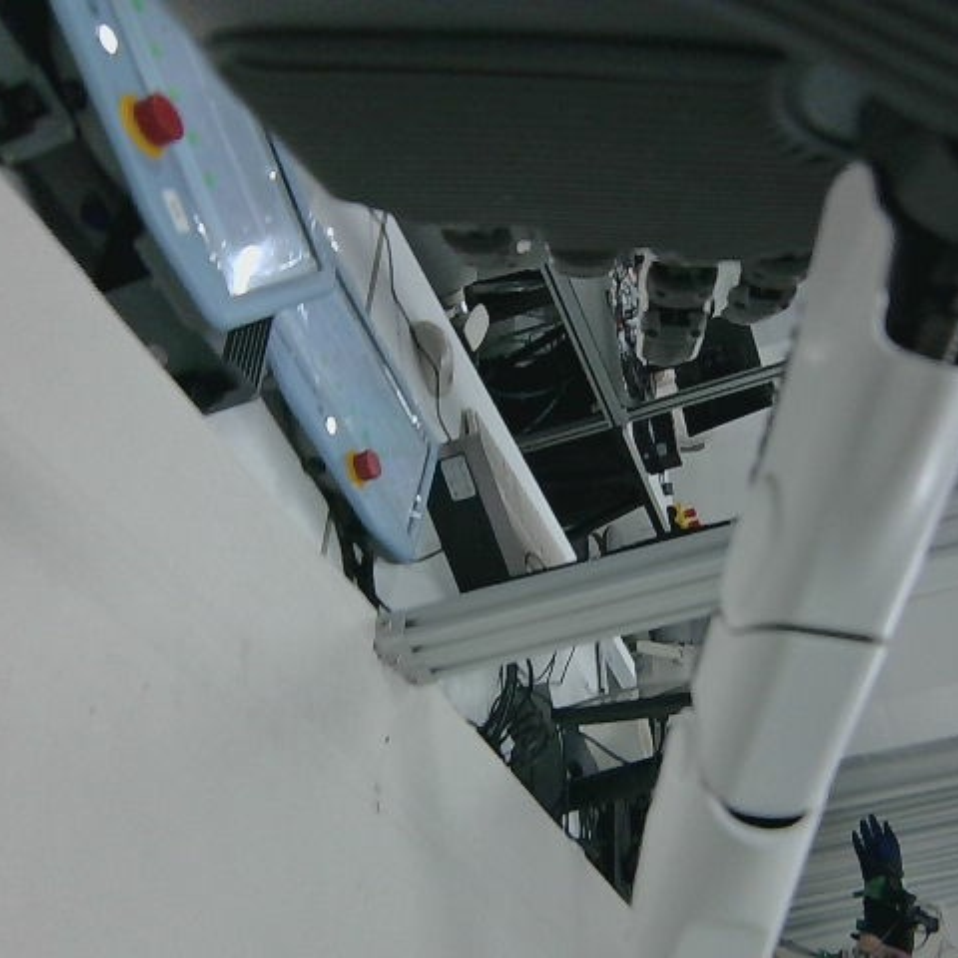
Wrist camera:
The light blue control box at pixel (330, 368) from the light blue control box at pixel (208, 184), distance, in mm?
251 millimetres.
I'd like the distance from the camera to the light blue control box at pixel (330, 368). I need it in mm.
857 millimetres.
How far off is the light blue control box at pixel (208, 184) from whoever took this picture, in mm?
627 millimetres.
